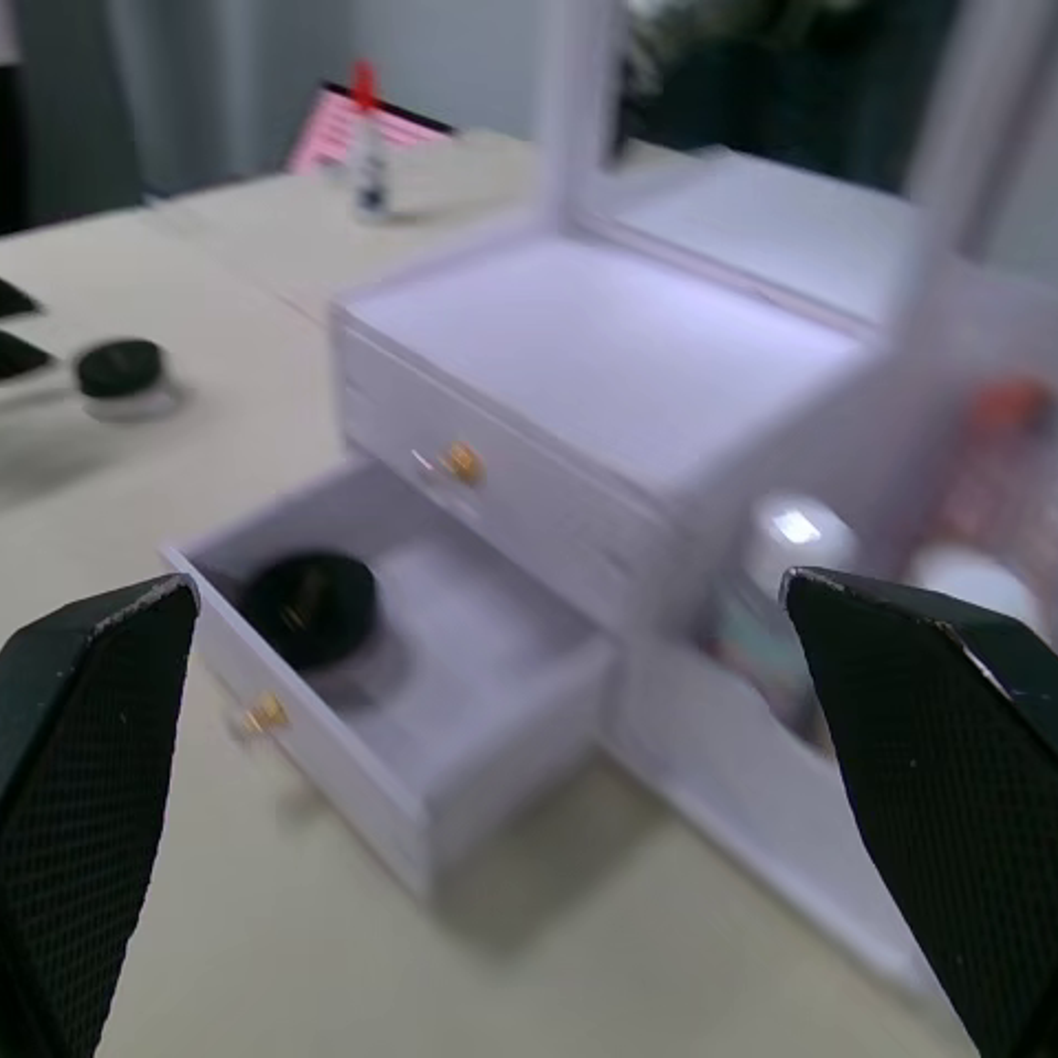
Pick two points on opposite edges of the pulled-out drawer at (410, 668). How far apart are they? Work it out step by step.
Physical size: about 14.7 cm
Opposite edges: (254, 516), (538, 793)
Size in pixels = sqrt((538 - 254)^2 + (793 - 516)^2) = 397 px
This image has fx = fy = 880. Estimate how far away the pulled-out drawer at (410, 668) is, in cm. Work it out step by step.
Depth = focal length * physical size / size in pixels = 880 * 14.7 / 397 = 32.6 cm
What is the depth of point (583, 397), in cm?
28.6
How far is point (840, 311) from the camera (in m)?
0.319
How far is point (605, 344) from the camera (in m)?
0.314
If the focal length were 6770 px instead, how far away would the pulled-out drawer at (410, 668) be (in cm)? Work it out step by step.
Depth = focal length * physical size / size in pixels = 6770 * 14.7 / 397 = 250.7 cm
